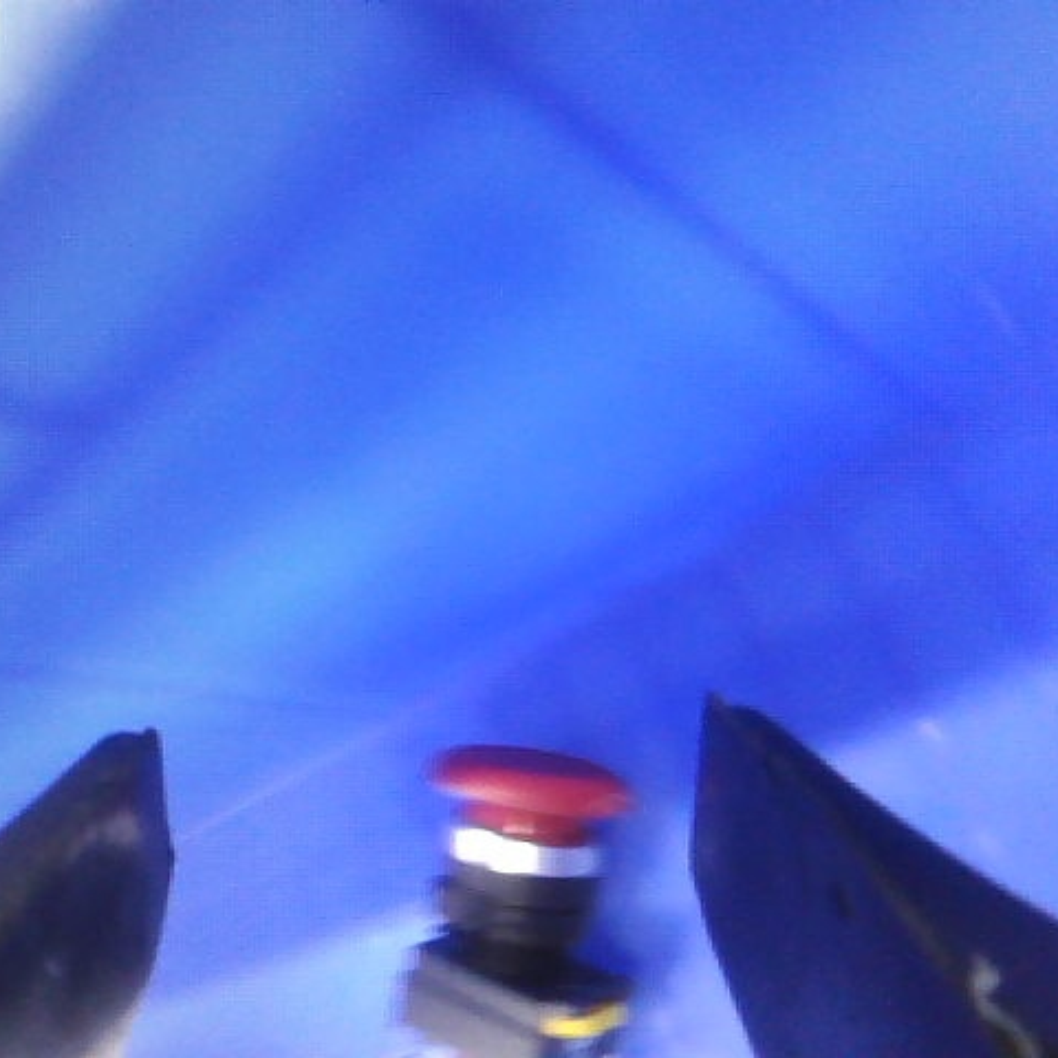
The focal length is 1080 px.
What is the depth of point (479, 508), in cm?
18.1
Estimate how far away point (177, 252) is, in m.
0.121
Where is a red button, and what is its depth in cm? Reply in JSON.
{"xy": [530, 794], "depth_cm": 20.5}
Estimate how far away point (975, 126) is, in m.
0.127
